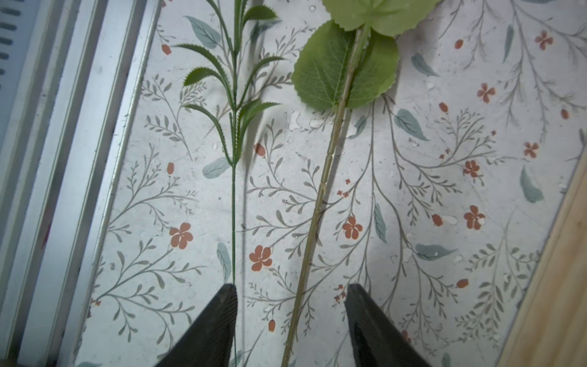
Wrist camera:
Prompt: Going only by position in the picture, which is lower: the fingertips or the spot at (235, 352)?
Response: The spot at (235, 352).

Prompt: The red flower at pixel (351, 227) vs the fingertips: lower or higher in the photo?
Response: Higher.

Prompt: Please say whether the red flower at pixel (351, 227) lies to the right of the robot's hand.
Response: Yes.

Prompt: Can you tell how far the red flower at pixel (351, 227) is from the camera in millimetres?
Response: 160 mm.

